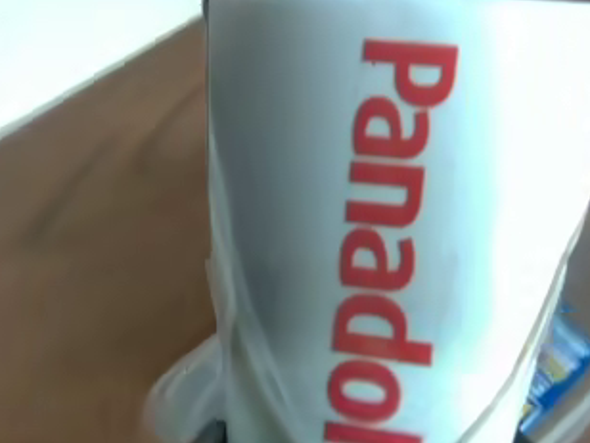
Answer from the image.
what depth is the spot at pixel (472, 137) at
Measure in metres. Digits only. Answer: 0.068
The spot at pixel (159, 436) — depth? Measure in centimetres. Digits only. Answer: 36.3
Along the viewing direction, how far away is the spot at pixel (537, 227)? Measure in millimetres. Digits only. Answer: 70
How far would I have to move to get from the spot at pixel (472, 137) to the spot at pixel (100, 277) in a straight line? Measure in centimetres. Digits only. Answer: 38.4
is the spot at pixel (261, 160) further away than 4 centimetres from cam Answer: Yes
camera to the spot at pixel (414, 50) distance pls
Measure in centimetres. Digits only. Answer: 6.7
